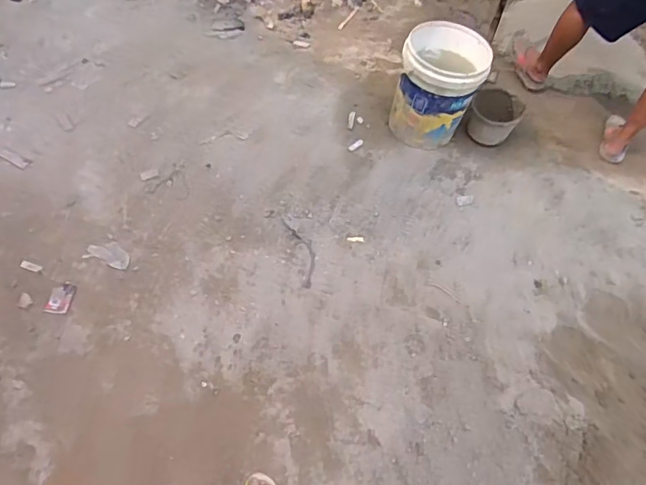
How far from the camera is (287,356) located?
1541 millimetres

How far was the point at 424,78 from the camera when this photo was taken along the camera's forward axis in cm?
162.6

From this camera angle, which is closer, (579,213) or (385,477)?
(385,477)

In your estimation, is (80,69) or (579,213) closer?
(579,213)

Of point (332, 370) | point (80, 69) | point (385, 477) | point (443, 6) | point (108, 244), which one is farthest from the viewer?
point (443, 6)

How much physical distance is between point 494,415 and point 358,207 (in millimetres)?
829

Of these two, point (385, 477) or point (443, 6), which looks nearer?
point (385, 477)

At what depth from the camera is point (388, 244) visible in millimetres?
1715

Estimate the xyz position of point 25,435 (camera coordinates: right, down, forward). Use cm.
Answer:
(-85.2, 55.1, 137.8)

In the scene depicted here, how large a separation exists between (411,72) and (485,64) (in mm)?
248

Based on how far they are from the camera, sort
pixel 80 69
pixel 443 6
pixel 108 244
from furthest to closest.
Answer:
1. pixel 443 6
2. pixel 80 69
3. pixel 108 244

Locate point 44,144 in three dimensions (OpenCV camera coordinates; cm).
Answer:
(-108.5, -38.3, 188.0)

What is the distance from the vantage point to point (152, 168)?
1848 millimetres

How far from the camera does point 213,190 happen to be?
1.82 m

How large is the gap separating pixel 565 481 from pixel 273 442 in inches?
31.36

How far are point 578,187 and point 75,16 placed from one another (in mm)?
2255

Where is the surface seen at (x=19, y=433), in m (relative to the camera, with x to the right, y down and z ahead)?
(-0.868, 0.545, 1.378)

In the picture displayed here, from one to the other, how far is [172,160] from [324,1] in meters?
1.16

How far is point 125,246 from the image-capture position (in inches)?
66.50

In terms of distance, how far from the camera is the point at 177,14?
89.15 inches

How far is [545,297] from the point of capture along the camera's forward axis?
1.59 m

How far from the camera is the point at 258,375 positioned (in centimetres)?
150.7

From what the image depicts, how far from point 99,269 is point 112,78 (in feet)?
2.86
